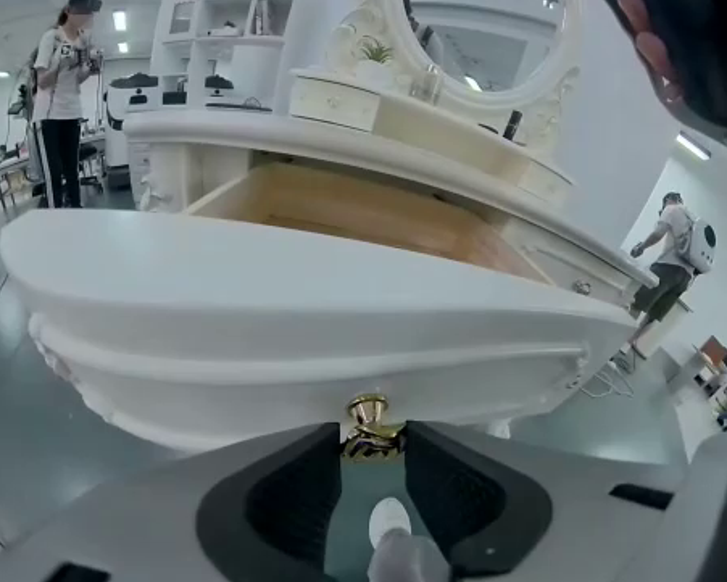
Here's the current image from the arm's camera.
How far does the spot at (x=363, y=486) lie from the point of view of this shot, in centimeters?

~57.5 centimeters

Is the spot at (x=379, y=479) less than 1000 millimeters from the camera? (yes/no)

yes

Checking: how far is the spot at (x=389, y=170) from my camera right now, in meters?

~0.235 meters

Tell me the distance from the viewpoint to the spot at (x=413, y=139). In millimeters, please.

~503 millimeters

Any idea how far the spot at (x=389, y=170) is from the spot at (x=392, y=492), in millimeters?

~743 millimeters

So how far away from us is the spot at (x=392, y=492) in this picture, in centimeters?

~54.1 centimeters

